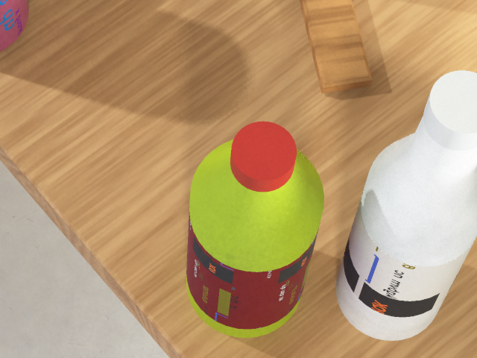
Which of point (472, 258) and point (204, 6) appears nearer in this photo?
point (472, 258)

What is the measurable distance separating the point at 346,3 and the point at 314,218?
0.222 m

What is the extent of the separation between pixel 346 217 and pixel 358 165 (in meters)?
0.034

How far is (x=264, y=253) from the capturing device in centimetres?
71.1

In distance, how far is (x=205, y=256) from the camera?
2.424ft

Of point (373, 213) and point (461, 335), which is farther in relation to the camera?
point (461, 335)

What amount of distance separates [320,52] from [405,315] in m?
0.182

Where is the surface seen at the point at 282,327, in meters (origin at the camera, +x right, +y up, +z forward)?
(0.024, -0.083, 0.825)

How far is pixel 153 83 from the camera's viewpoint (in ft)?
2.902

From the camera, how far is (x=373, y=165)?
0.714 meters

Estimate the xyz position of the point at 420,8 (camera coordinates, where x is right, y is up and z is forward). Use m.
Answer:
(0.112, 0.105, 0.915)

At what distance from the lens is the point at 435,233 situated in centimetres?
69.2

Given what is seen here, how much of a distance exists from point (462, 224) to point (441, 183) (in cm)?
3.5

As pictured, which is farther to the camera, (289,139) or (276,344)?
(276,344)

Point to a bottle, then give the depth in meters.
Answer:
(252, 231), 0.703 meters

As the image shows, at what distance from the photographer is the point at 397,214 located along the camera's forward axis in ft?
2.270

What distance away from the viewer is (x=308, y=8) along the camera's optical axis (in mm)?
897

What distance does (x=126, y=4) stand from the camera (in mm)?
906
